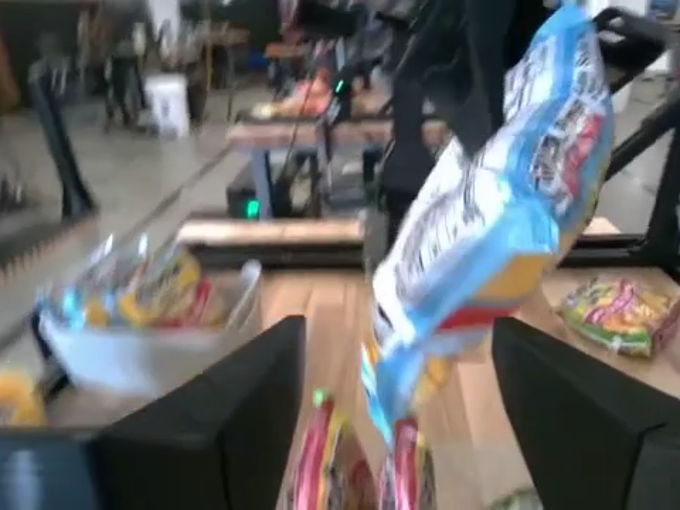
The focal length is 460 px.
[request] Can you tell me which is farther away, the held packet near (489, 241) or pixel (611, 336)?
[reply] Pixel (611, 336)
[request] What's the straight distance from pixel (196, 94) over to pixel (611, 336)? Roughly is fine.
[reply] 612 centimeters
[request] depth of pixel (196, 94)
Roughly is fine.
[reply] 583 centimeters
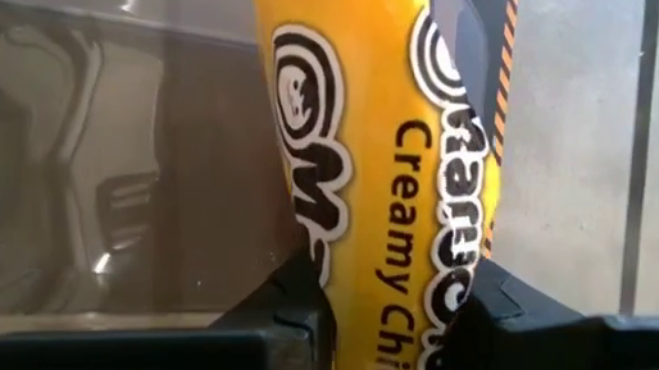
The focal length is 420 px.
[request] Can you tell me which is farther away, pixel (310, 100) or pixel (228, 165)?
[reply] Pixel (228, 165)
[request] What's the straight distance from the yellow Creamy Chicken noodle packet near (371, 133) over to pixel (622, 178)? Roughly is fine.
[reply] 161 centimeters
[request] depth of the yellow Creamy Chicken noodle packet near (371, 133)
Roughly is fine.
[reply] 6 centimeters
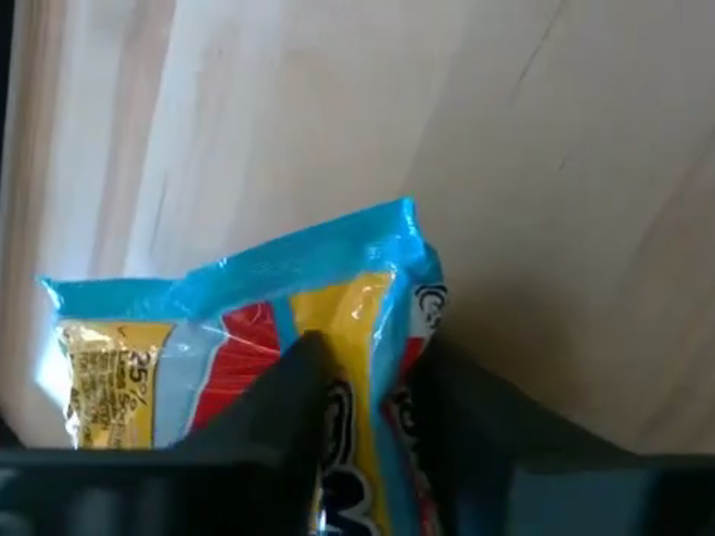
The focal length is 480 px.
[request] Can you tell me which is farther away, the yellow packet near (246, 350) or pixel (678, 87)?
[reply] The yellow packet near (246, 350)
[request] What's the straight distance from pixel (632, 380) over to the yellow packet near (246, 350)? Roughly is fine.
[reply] 7 centimeters
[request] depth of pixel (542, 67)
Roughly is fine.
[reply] 8 centimeters
